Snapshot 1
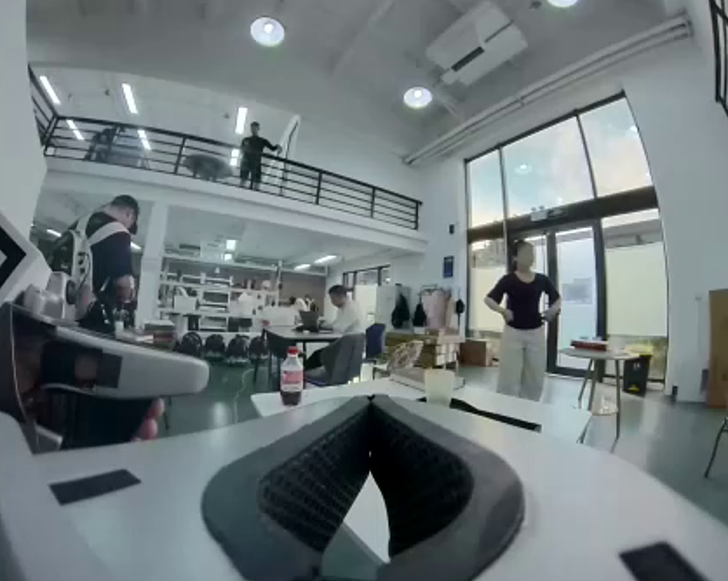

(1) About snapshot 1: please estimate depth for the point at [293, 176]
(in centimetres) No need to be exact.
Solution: Its depth is about 450 cm.
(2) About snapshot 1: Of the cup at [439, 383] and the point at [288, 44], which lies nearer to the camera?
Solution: The cup at [439, 383], I think.
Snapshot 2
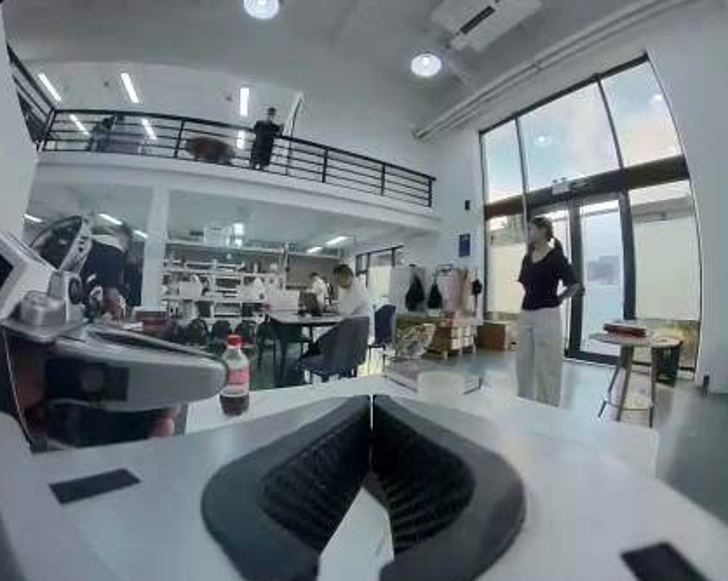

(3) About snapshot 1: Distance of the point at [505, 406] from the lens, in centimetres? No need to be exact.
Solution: The depth is 72 cm.
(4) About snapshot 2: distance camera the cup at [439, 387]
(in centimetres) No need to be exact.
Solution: 42 cm or so.
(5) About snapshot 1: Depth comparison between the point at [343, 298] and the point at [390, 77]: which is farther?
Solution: Probably the point at [390, 77].
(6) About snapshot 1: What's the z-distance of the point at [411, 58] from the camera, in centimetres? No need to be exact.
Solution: The depth is 365 cm.
